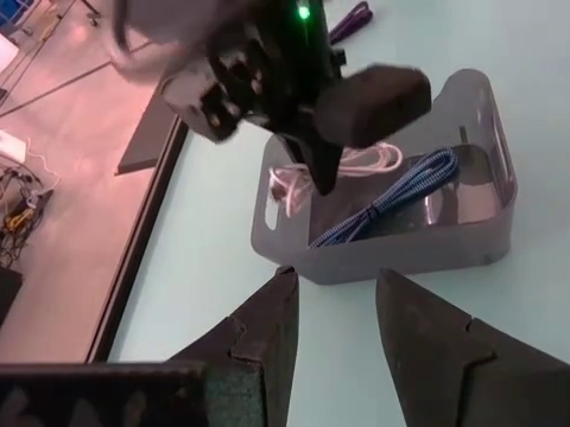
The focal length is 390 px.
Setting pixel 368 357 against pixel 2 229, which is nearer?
pixel 368 357

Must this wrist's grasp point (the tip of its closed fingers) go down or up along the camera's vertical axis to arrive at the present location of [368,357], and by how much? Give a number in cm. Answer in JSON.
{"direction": "down", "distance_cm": 9.8}

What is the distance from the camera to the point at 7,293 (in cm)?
259.0

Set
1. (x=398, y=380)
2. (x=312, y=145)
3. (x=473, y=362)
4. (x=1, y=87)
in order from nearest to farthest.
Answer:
(x=473, y=362), (x=398, y=380), (x=312, y=145), (x=1, y=87)

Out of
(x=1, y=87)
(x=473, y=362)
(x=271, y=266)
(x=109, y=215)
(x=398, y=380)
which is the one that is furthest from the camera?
(x=1, y=87)

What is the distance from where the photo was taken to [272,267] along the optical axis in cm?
40.8

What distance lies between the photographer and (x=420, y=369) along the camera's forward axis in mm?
74

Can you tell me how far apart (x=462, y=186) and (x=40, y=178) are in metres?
3.72

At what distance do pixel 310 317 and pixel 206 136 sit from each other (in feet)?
0.65

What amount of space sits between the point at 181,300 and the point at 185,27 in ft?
1.09

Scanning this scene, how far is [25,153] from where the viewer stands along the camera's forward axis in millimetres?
3663

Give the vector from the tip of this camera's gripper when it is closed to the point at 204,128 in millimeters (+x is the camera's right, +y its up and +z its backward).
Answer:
(-64, 72, -128)

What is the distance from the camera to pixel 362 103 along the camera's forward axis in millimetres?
212

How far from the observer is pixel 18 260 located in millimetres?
2785

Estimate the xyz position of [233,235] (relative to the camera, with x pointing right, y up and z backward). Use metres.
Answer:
(-0.061, -0.026, -0.461)

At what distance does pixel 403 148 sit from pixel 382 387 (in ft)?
0.74

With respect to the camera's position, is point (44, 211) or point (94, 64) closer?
point (44, 211)

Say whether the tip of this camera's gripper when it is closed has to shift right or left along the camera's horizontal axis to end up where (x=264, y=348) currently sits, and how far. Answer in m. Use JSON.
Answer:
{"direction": "left", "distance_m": 0.019}

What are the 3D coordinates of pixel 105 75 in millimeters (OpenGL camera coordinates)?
(-1746, 1345, -3819)

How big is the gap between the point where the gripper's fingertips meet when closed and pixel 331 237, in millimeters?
252

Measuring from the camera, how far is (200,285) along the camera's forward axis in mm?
446

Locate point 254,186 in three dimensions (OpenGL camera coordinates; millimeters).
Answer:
(-38, 34, -489)

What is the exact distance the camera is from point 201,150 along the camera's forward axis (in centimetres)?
59.2

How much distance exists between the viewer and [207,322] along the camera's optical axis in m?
0.41

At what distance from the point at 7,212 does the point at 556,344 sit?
389.2 cm

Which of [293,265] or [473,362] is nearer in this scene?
[473,362]

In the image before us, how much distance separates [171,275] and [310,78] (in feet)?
1.05
